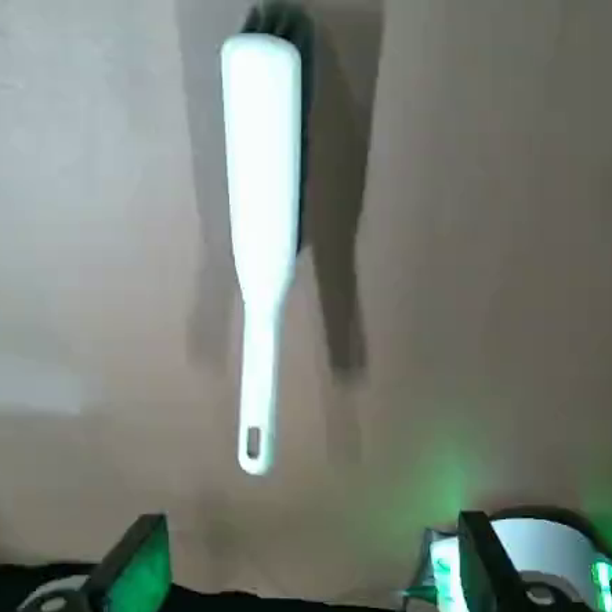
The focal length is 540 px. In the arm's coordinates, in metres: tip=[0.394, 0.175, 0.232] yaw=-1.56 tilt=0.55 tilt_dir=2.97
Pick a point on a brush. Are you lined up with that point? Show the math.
Brush: pixel (260, 206)
Going straight down, the gripper lands at: (373, 197)
Gap right in the image ≈ -0.059 m
Gap up in the image ≈ 0.015 m
Image right, in the arm's axes = (cos(yaw), sin(yaw)) = (cos(-1.56), sin(-1.56)) = (0.011, -1.000)
Image up, in the arm's axes = (-sin(yaw), cos(yaw)) = (1.000, 0.011)
Move = gap right × image right + gap up × image up = -0.059 × (0.011, -1.000) + 0.015 × (1.000, 0.011) = (0.014, 0.059) m
Target = tip + move = (0.394, 0.175) + (0.014, 0.059) = (0.408, 0.234) m
Length of the move = √(0.014² + 0.059²) = 0.061 m
Lined up (within 0.02 m)? 0.061 ≥ 0.02, so no
